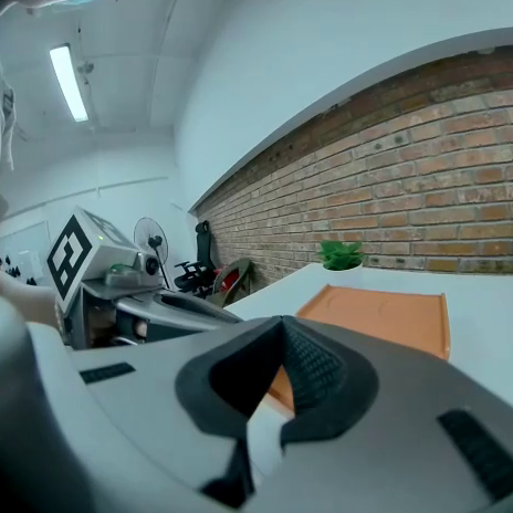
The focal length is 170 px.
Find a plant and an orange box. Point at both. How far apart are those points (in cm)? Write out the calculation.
Plant: pixel (342, 253), depth ~ 40.6 cm
Orange box: pixel (391, 312), depth ~ 23.8 cm
Difference in the image plane ~ 9.0 cm
Depth difference = 40.6 - 23.8 = 16.8 cm
Total distance = sqrt(difference in the image plane**2 + depth difference**2) = sqrt(9.0**2 + 16.8**2) = 19.1 cm
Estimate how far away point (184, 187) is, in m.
2.607
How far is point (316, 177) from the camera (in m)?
0.827
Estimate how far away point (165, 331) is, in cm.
9.4
